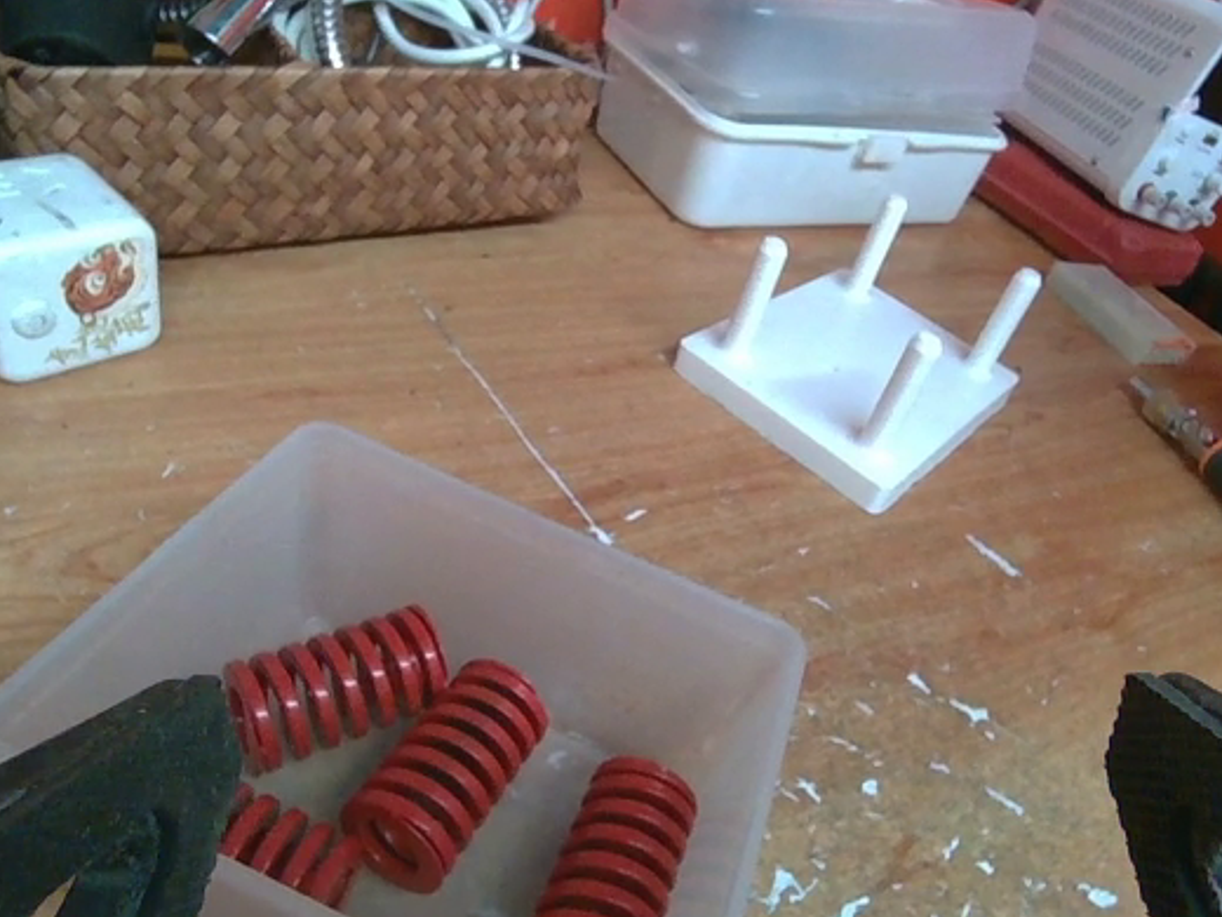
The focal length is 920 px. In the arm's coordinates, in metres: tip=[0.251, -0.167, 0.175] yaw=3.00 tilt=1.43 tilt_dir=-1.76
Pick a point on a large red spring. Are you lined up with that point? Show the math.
Large red spring: pixel (447, 774)
Where the gripper would land, going straight down: below the picture
Gap right in the picture ≈ -0.021 m
Gap up in the picture ≈ 0.070 m
Picture right, in the arm's axes = (cos(yaw), sin(yaw)) = (cos(3.00), sin(3.00)) = (-0.990, 0.141)
Picture up, in the arm's axes = (-sin(yaw), cos(yaw)) = (-0.141, -0.990)
Move = gap right × picture right + gap up × picture up = -0.021 × (-0.990, 0.141) + 0.070 × (-0.141, -0.990) = (0.011, -0.072) m
Target = tip + move = (0.251, -0.167) + (0.011, -0.072) = (0.262, -0.239) m
Length of the move = √(0.011² + (-0.072)²) = 0.073 m
Lined up (within 0.02 m)? 0.073 ≥ 0.02, so no
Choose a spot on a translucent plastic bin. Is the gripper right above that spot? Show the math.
Translucent plastic bin: pixel (337, 530)
Where the gripper would land, going straight down: below the picture
Gap right in the picture ≈ -0.066 m
Gap up in the picture ≈ 0.131 m
Picture right, in the arm's axes = (cos(yaw), sin(yaw)) = (cos(3.00), sin(3.00)) = (-0.990, 0.141)
Picture up, in the arm's axes = (-sin(yaw), cos(yaw)) = (-0.141, -0.990)
Move = gap right × picture right + gap up × picture up = -0.066 × (-0.990, 0.141) + 0.131 × (-0.141, -0.990) = (0.047, -0.139) m
Target = tip + move = (0.251, -0.167) + (0.047, -0.139) = (0.298, -0.306) m
Length of the move = √(0.047² + (-0.139)²) = 0.147 m
Lined up (within 0.02 m)? 0.147 ≥ 0.02, so no
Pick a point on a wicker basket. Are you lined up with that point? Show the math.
Wicker basket: pixel (233, 158)
Where the gripper would land, going straight down: below the picture
Gap right in the picture ≈ -0.164 m
Gap up in the picture ≈ 0.311 m
Picture right, in the arm's axes = (cos(yaw), sin(yaw)) = (cos(3.00), sin(3.00)) = (-0.990, 0.141)
Picture up, in the arm's axes = (-sin(yaw), cos(yaw)) = (-0.141, -0.990)
Move = gap right × picture right + gap up × picture up = -0.164 × (-0.990, 0.141) + 0.311 × (-0.141, -0.990) = (0.119, -0.331) m
Target = tip + move = (0.251, -0.167) + (0.119, -0.331) = (0.370, -0.498) m
Length of the move = √(0.119² + (-0.331)²) = 0.352 m
Lined up (within 0.02 m)? 0.352 ≥ 0.02, so no
